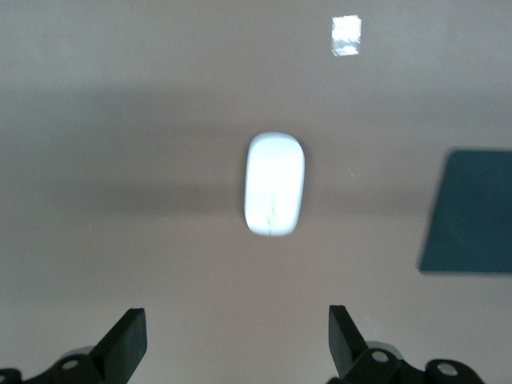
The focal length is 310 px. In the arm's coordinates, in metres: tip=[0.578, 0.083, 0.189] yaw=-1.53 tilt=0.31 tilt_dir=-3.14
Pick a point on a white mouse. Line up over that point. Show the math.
White mouse: pixel (274, 176)
Where the gripper would land: (250, 186)
Gap right in the image ≈ 0.026 m
Gap up in the image ≈ 0.010 m
Image right, in the arm's axes = (cos(yaw), sin(yaw)) = (cos(-1.53), sin(-1.53)) = (0.041, -0.999)
Image up, in the arm's axes = (-sin(yaw), cos(yaw)) = (0.999, 0.041)
Move = gap right × image right + gap up × image up = 0.026 × (0.041, -0.999) + 0.010 × (0.999, 0.041) = (0.011, -0.026) m
Target = tip + move = (0.578, 0.083) + (0.011, -0.026) = (0.589, 0.057) m
Distance to move = √(0.011² + (-0.026)²) = 0.028 m
Lined up before moving (within 0.02 m)? 0.028 ≥ 0.02, so no
